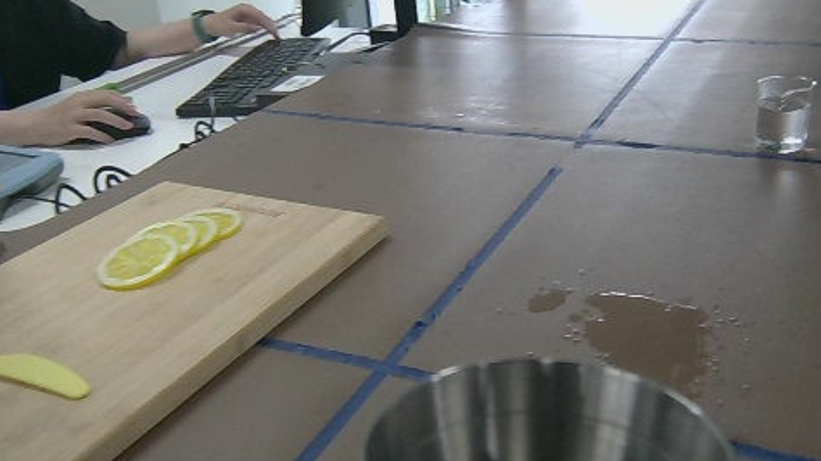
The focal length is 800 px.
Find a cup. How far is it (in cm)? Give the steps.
Position in the image: (783, 99)
Edge pixels: (784, 153), (786, 77)
Apparent size = sqrt((786 - 784)^2 + (153 - 77)^2) = 76 px
Actual size: about 7.0 cm
Depth = focal length * actual size / apparent size = 800 * 7.0 / 76 = 73.7 cm
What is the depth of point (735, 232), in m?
0.609
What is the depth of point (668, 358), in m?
0.476
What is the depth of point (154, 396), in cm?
44.8
